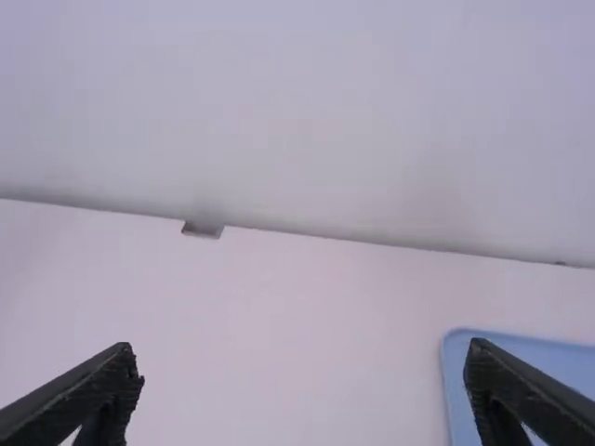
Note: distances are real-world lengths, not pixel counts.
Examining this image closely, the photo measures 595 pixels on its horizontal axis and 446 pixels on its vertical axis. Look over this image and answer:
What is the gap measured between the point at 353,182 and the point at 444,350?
25.2 centimetres

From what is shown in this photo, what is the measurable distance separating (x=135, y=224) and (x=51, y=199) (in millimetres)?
201

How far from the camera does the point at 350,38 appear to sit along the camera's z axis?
0.398 meters

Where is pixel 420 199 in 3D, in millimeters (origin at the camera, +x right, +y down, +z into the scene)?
(176, -41, 527)

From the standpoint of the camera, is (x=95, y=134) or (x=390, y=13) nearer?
(x=390, y=13)

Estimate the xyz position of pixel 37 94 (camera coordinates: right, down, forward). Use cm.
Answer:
(-37.2, -19.0, 51.4)

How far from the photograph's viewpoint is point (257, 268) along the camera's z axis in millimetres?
534

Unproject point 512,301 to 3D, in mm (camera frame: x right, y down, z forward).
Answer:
(295, 102, 499)

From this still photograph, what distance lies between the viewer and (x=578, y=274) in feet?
1.754

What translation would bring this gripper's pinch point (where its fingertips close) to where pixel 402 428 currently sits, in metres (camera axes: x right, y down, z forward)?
(0.108, 0.178, 0.287)

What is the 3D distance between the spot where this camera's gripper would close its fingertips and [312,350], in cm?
36.8

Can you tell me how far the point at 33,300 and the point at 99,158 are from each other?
9.09 inches

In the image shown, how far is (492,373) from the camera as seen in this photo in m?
0.081

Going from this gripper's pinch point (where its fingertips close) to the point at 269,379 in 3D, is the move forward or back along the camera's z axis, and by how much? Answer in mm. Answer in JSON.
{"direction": "forward", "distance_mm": 323}

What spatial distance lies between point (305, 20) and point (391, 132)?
168 mm

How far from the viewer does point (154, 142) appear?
53.7 cm

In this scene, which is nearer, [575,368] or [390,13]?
[390,13]

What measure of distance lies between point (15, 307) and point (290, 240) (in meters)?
0.385

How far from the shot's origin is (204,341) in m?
0.449

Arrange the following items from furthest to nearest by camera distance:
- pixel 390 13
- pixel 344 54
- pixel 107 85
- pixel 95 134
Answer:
pixel 95 134, pixel 107 85, pixel 344 54, pixel 390 13

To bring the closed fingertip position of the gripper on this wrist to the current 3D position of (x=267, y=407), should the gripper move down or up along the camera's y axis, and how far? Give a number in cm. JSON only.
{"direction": "down", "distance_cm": 16.1}

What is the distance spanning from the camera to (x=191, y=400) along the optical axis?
1.306 feet

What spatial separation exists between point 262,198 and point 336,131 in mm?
165

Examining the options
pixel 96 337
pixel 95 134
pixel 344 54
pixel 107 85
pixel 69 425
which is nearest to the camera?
pixel 69 425

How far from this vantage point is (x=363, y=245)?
22.43 inches

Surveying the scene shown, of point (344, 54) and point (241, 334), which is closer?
point (344, 54)

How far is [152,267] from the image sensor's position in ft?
1.738
